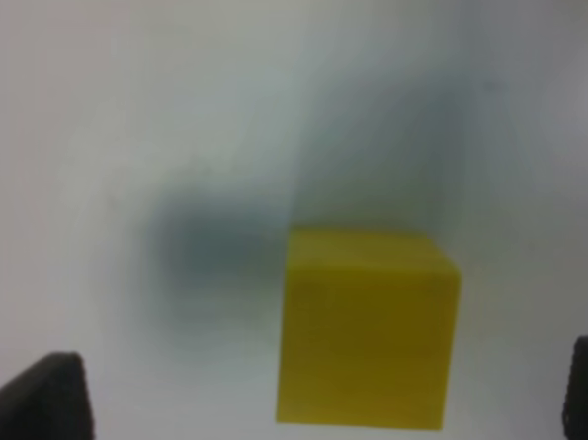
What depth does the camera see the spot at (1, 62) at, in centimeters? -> 13.9
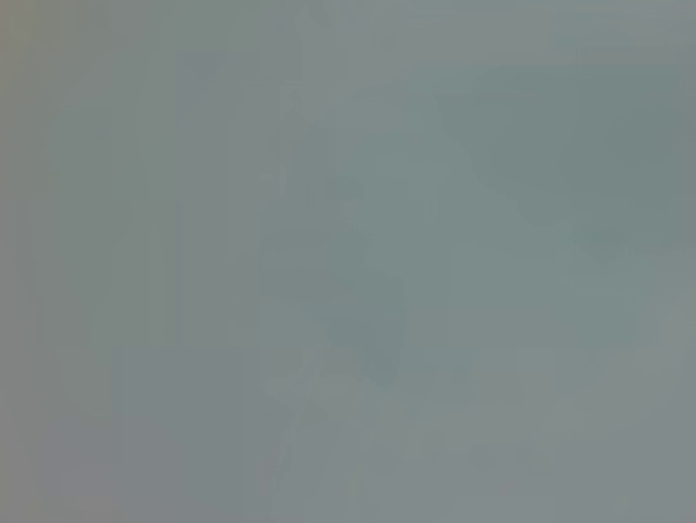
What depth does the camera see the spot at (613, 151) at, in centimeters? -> 39.8
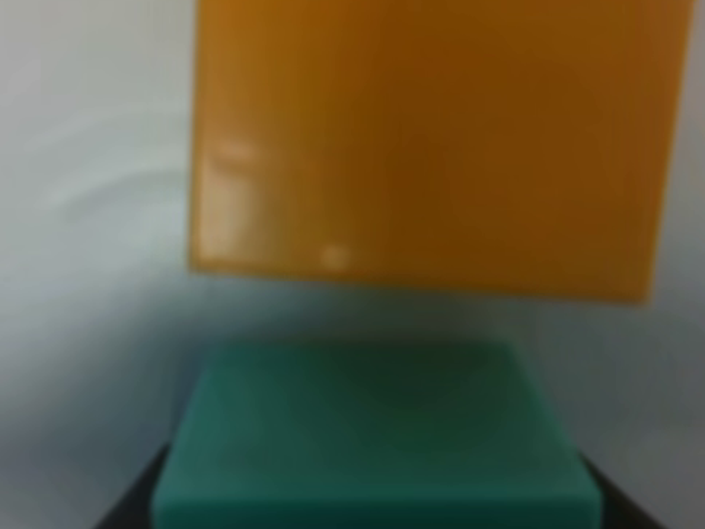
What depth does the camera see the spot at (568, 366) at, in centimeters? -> 11.5
